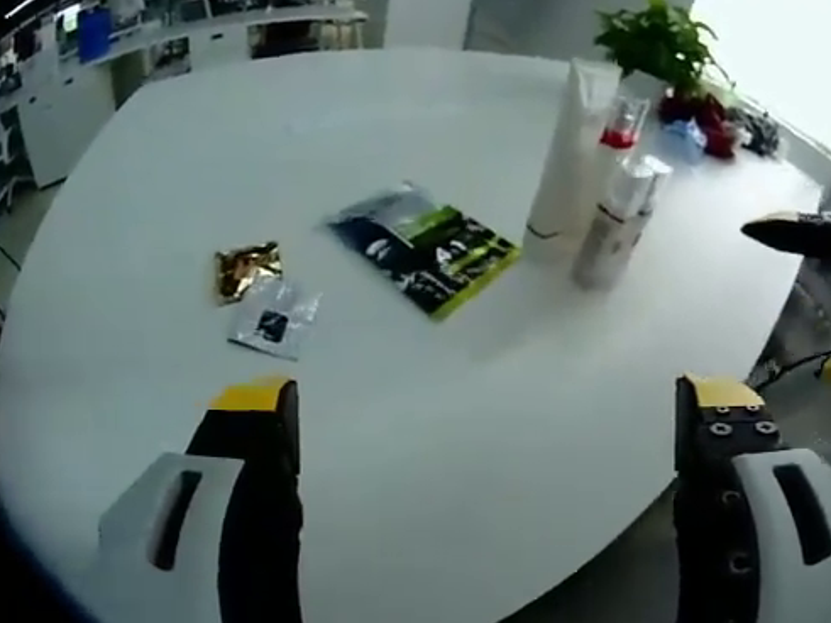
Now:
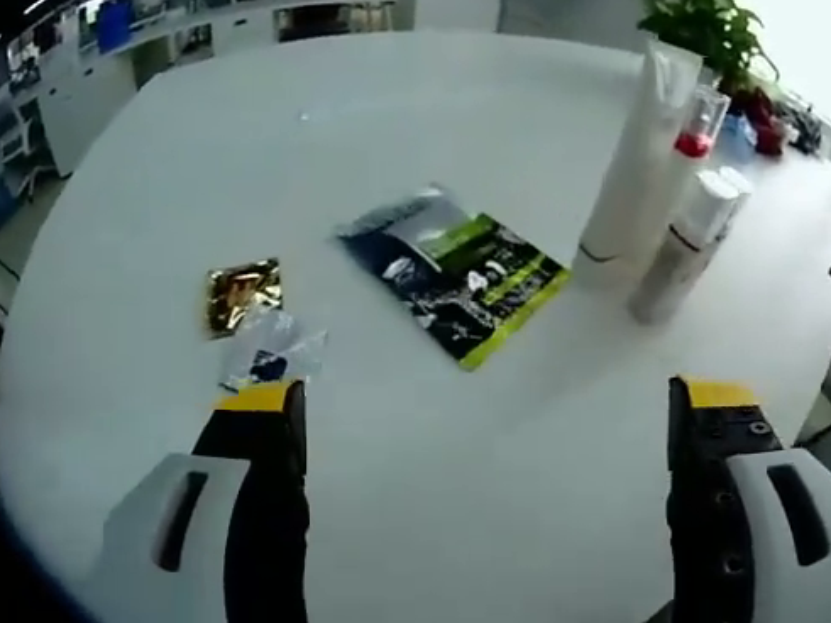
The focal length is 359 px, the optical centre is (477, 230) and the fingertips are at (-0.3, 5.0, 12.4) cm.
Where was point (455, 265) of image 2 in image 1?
[425, 243]
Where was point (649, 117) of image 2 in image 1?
[576, 118]
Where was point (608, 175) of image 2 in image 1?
[545, 167]
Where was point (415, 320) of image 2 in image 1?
[393, 285]
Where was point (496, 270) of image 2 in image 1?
[459, 247]
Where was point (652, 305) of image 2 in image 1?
[590, 271]
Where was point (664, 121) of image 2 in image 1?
[589, 120]
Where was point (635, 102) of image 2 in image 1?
[563, 106]
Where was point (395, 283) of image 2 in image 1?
[376, 257]
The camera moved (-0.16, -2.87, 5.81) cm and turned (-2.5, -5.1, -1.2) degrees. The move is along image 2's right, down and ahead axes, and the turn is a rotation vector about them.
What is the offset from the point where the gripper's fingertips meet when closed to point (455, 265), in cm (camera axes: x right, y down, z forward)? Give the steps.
Match in image 1: (425, 243)
Lens distortion: small
With the camera's turn undone = (425, 243) rotated by (2.5, 5.1, 1.2) degrees = (457, 227)
Parallax in y = 227 - 265 = -38 px
Pixels from centre = 227 - 230 = -3 px
Depth = (focal length × move down - pixels from centre × move ahead) / parallax = (359 × (-2.87) - (-3) × 5.81) / (-38) = (-1030.33 - (-17.43)) / (-38) = -1012.9 / (-38) = 26.7 cm
Right of the camera = (x - centre x) × depth / focal length = (455 - 477) × 26.7 / 359 = -1.6 cm
Down from the camera = (y - centre y) × depth / focal length = (265 - 230) × 26.7 / 359 = 2.6 cm
From the fingertips = (right, down, depth) - fingertips = (-1.6, 2.6, 26.7) - (-0.3, 5.0, 12.4) = (-1.3, -2.4, 14.3) cm
Between the fingers? no
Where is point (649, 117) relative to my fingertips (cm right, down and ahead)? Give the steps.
Match in image 1: (576, 118)
Lens distortion: too large to triangulate
Estimated depth ≈ 17.8 cm
Right of the camera ≈ 9.6 cm
Down from the camera ≈ -6.3 cm
From the fingertips = (right, down, depth) - fingertips = (9.6, -6.3, 17.8) - (-0.3, 5.0, 12.4) = (9.9, -11.3, 5.4) cm
Between the fingers? no
